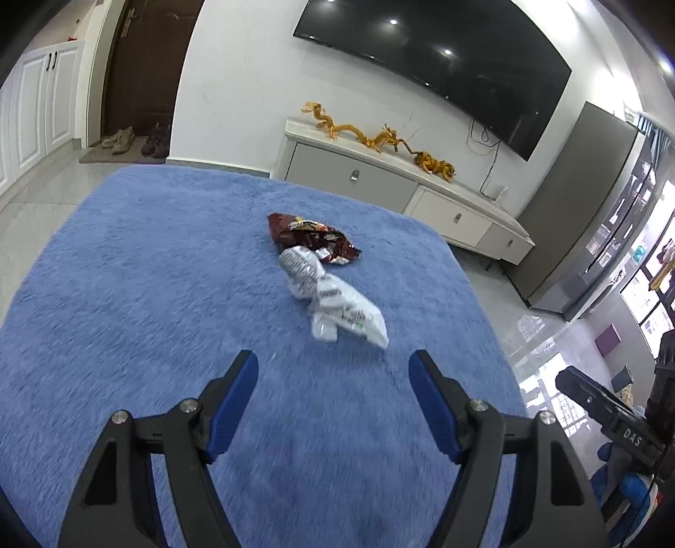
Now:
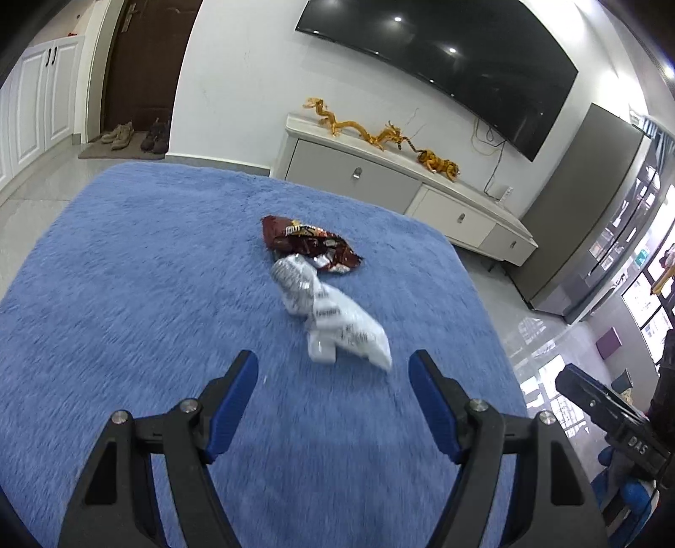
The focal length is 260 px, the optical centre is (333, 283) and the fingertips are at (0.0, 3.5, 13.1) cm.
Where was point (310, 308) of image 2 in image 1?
[314, 290]
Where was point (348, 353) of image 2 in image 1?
[348, 332]
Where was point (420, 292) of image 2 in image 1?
[414, 283]
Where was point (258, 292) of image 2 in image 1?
[266, 281]
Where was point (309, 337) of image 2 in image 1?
[312, 319]
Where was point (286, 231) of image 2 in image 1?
[291, 226]
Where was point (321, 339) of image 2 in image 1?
[324, 320]
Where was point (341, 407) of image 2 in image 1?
[343, 383]
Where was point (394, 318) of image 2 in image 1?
[390, 305]
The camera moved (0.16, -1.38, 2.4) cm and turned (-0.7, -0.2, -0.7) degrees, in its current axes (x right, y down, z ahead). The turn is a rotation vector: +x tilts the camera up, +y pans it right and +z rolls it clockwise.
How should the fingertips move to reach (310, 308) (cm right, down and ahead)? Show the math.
Match in image 1: (314, 290)
Lens distortion: small
Without the rotation = (314, 290) rotated by (0.7, 0.2, 0.7) degrees = (315, 287)
Disparity in y = 287 - 308 = -21 px
Pixels from centre = 287 - 283 = 4 px
Depth = (focal length · move down - pixels from centre · move ahead) / disparity = (260 · (-1.38) - 4 · 2.4) / (-21) = (-358.8 - 9.6) / (-21) = -368.4 / (-21) = 17.5 cm
Right of the camera = (x - centre x) · depth / focal length = (310 - 333) · 17.5 / 260 = -1.5 cm
Down from the camera = (y - centre y) · depth / focal length = (308 - 283) · 17.5 / 260 = 1.7 cm
Offset = (right, down, depth) - fingertips = (-1.5, 1.7, 17.5) - (0.0, 3.5, 13.1) = (-1.5, -1.8, 4.4) cm
If I closed now, would that point be between the fingertips? no
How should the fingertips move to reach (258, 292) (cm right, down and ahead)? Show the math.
Match in image 1: (266, 281)
Lens distortion: small
Without the rotation = (266, 281) rotated by (0.7, 0.2, 0.7) degrees = (267, 277)
Disparity in y = 277 - 292 = -15 px
Pixels from centre = 277 - 283 = -6 px
Depth = (focal length · move down - pixels from centre · move ahead) / disparity = (260 · (-1.38) - (-6) · 2.4) / (-15) = (-358.8 - (-14.4)) / (-15) = -344.4 / (-15) = 23.0 cm
Right of the camera ≈ -6.8 cm
Down from the camera ≈ 0.8 cm
Offset = (right, down, depth) - fingertips = (-6.8, 0.8, 23.0) - (0.0, 3.5, 13.1) = (-6.8, -2.7, 9.9) cm
If I closed now, would that point be between the fingertips? no
